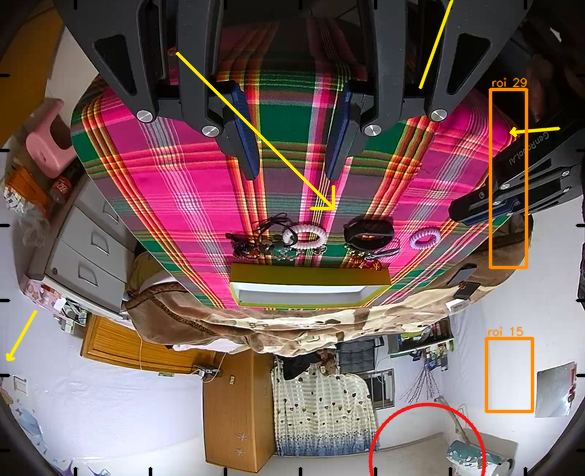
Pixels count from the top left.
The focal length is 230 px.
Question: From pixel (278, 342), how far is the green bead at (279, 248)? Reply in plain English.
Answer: About 131.5 cm, straight-line.

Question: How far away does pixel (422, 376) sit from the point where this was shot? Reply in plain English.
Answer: Pixel (422, 376) sits about 207.9 cm away.

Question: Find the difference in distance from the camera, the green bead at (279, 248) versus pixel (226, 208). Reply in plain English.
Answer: That's about 5.1 cm.

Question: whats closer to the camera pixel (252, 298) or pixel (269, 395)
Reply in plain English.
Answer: I'd say pixel (252, 298).

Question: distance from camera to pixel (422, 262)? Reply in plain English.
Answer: It's about 37.9 cm away.

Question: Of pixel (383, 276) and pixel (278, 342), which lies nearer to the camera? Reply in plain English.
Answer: The nearer one is pixel (383, 276).

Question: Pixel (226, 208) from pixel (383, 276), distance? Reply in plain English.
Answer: My estimate is 29.2 cm.

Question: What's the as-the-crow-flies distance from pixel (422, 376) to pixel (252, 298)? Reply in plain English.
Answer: Straight line: 292.4 cm.

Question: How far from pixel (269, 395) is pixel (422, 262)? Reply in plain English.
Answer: Somewhere around 261.8 cm.

